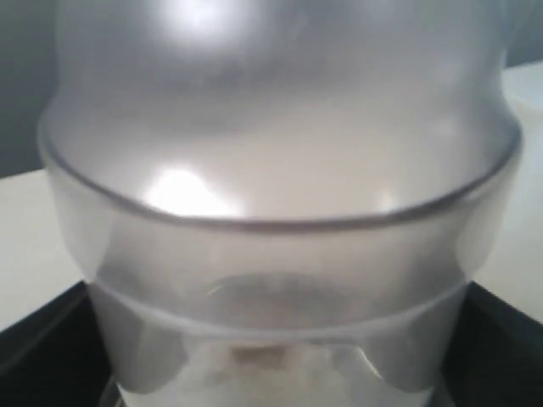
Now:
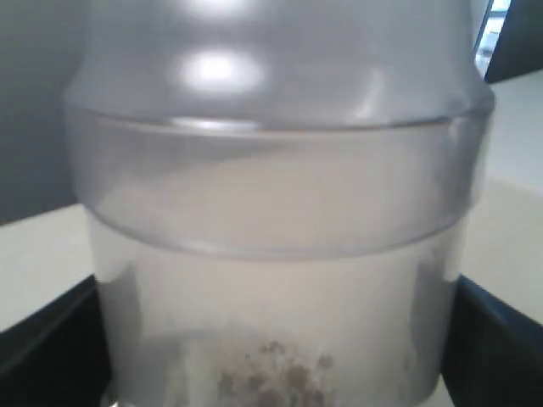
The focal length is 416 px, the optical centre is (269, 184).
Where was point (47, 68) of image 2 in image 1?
out of view
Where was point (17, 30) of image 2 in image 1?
out of view
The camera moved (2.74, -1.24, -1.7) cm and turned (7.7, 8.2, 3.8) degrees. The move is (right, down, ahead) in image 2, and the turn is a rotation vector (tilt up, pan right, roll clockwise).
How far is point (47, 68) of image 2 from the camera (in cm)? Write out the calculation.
Same point in image 1: out of view, so can't triangulate
Depth by eye ≈ 73.0 cm
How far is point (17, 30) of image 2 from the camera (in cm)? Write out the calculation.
Same point in image 1: out of view, so can't triangulate
Depth by eye ≈ 67.6 cm
